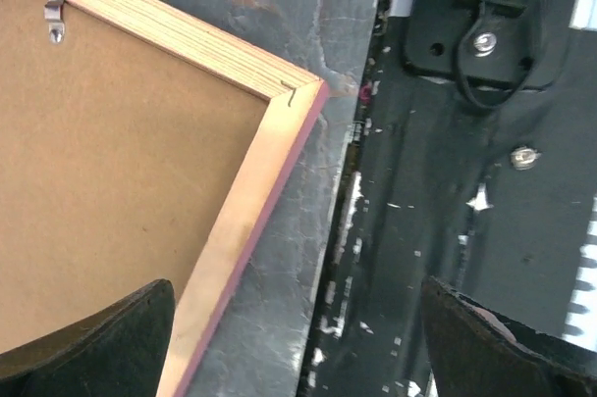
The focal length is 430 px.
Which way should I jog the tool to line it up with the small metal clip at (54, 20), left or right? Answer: To grasp the small metal clip at (54, 20), the jaws have to slide left.
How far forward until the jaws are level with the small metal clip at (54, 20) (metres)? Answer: Ignoring sideways offset, the small metal clip at (54, 20) is ahead of the fingertips along the gripper's axis by 0.153 m.
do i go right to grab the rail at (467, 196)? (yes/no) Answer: yes
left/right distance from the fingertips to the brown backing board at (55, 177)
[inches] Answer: Compared with the fingertips, the brown backing board at (55, 177) sits off to the side by 5.2 in to the left.
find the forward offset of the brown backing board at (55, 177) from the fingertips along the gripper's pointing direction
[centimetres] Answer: The along-axis distance from the fingertips to the brown backing board at (55, 177) works out to 9.1 cm.
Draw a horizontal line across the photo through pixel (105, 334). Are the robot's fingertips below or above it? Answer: In the photo, the robot's fingertips are above pixel (105, 334).
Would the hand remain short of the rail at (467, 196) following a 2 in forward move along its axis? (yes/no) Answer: yes
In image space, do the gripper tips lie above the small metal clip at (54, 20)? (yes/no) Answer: No.
